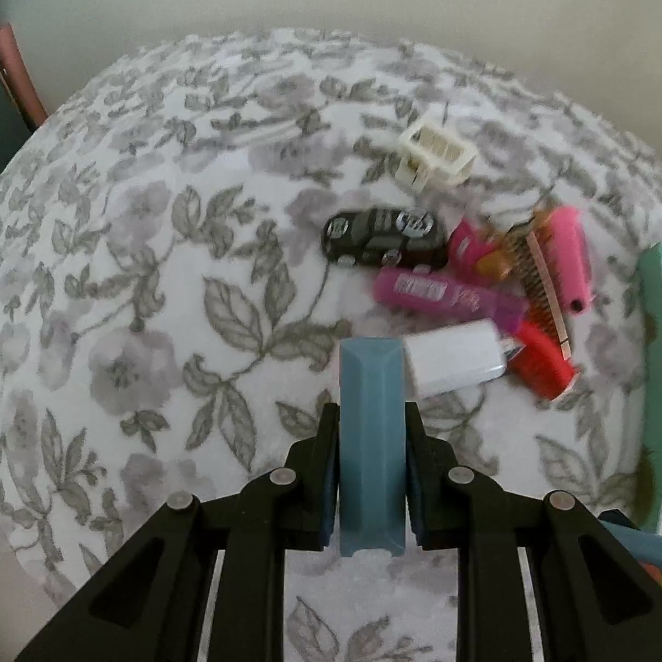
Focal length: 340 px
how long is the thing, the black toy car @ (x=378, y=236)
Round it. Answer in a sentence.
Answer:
I'd say 7 cm.
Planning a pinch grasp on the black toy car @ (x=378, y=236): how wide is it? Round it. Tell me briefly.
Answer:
Roughly 3 cm.
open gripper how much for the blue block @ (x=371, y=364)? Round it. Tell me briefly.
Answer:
Approximately 2 cm.
